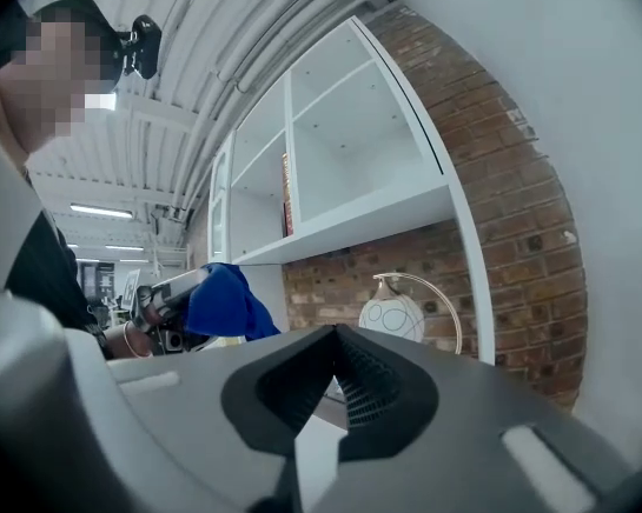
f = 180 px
**how far is the surface at <293, 152> from the cloth at pixel <224, 301> in real life
Give it in cm. Answer in JSON.**
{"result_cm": 36.2}

**What's the depth of the cloth at pixel <224, 301> in this frame in cm? Answer in JSON.**
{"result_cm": 21.9}

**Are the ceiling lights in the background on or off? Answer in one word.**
On

**How far does the surface at <385, 147> lie from the point of view of this shot in cm? Answer in JSON.**
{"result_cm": 47.6}

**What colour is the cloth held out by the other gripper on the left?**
The cloth is blue.

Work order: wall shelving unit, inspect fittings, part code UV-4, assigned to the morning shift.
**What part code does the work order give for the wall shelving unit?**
UV-4

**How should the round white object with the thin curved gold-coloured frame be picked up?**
Grip it gently and keep it steady, taking care not to bend the thin curved frame.

**50 centimeters: is the surface at <293, 152> farther than that from the camera? Answer in JSON.**
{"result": false}

